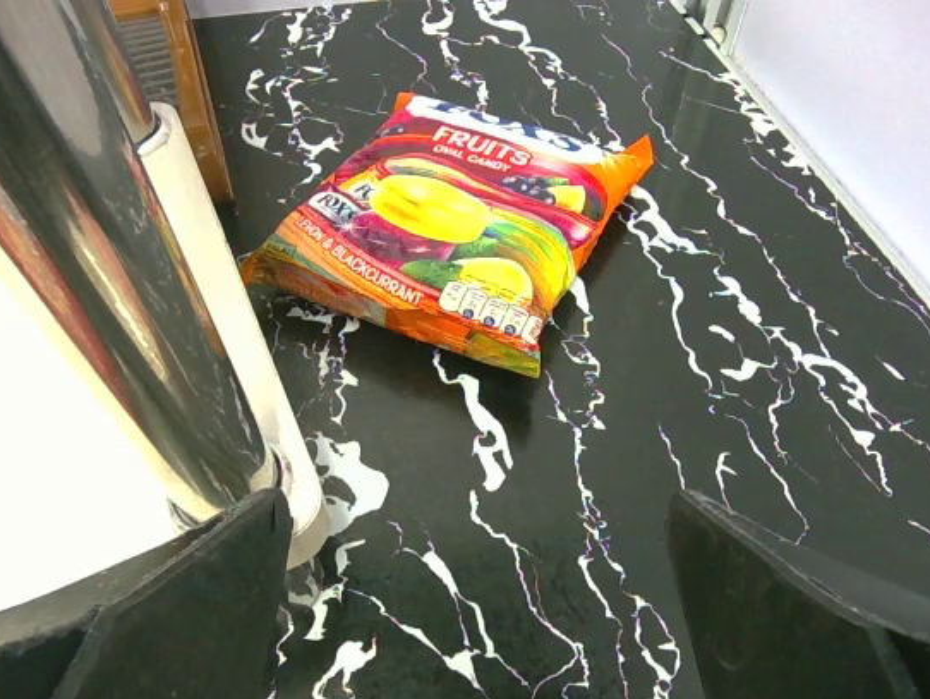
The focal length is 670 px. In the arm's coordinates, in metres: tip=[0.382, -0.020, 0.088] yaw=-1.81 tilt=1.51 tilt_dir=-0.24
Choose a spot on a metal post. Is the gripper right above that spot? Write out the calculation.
Metal post: pixel (23, 127)
Where the gripper would land: (471, 625)
Offset right in the picture ≈ -0.051 m
Offset up in the picture ≈ 0.000 m
Picture right, in the arm's axes = (cos(yaw), sin(yaw)) = (cos(-1.81), sin(-1.81)) = (-0.237, -0.972)
Picture up, in the arm's axes = (-sin(yaw), cos(yaw)) = (0.972, -0.237)
Move = offset right × picture right + offset up × picture up = -0.051 × (-0.237, -0.972) + 0.000 × (0.972, -0.237) = (0.012, 0.050) m
Target = tip + move = (0.382, -0.020) + (0.012, 0.050) = (0.394, 0.030) m
Length of the move = √(0.012² + 0.050²) = 0.051 m
Lined up (within 0.02 m)? 0.051 ≥ 0.02, so no
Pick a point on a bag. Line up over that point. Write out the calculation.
Bag: pixel (455, 227)
Where the gripper would land: (471, 625)
Offset right in the picture ≈ -0.005 m
Offset up in the picture ≈ 0.144 m
Picture right, in the arm's axes = (cos(yaw), sin(yaw)) = (cos(-1.81), sin(-1.81)) = (-0.237, -0.972)
Picture up, in the arm's axes = (-sin(yaw), cos(yaw)) = (0.972, -0.237)
Move = offset right × picture right + offset up × picture up = -0.005 × (-0.237, -0.972) + 0.144 × (0.972, -0.237) = (0.141, -0.029) m
Target = tip + move = (0.382, -0.020) + (0.141, -0.029) = (0.523, -0.049) m
Length of the move = √(0.141² + (-0.029)²) = 0.144 m
Already lined up (within 0.02 m)? 0.144 ≥ 0.02, so no
